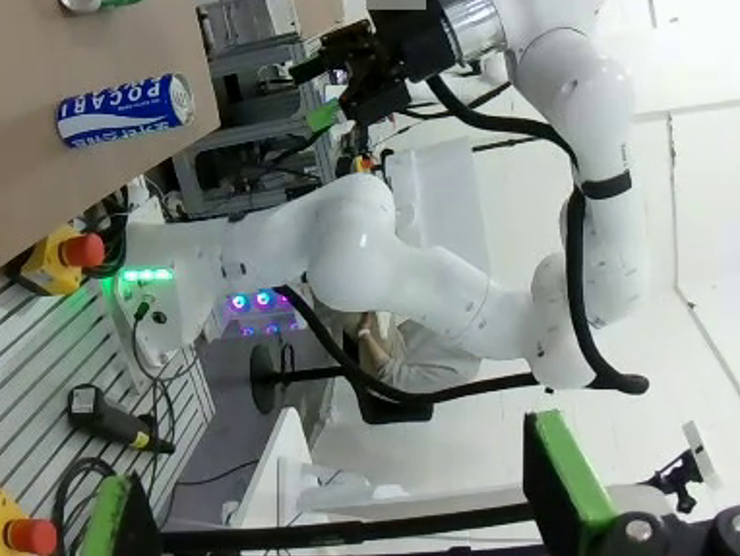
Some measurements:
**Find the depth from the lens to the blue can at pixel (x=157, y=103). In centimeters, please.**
64.5

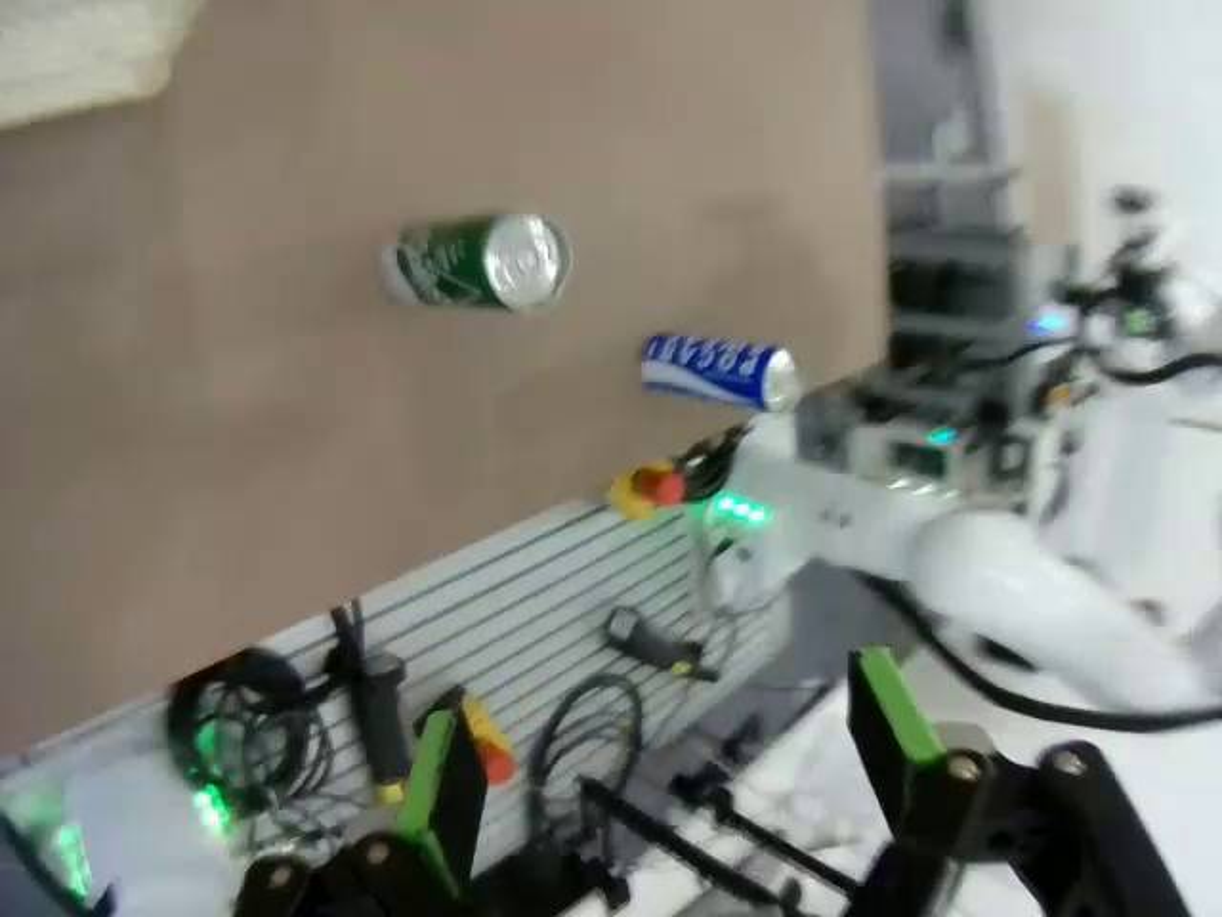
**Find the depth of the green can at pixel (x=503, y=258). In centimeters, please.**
32.0

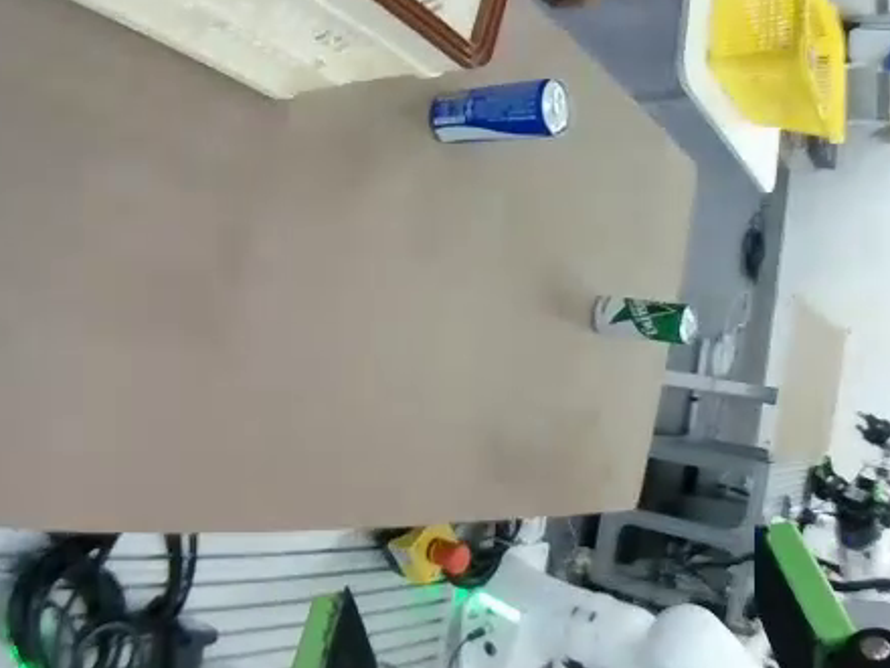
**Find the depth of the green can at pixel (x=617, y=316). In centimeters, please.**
95.6

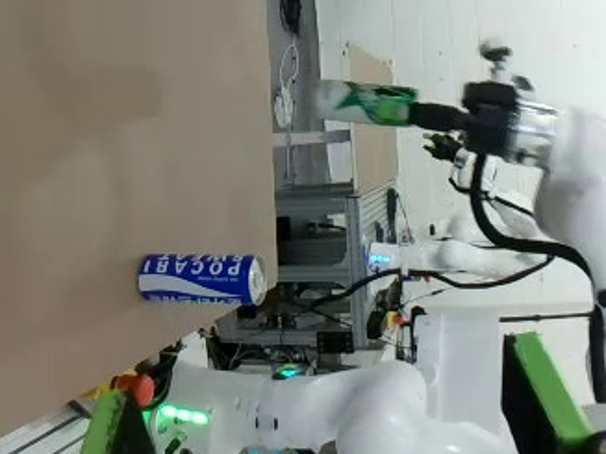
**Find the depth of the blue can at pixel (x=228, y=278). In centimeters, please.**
67.4

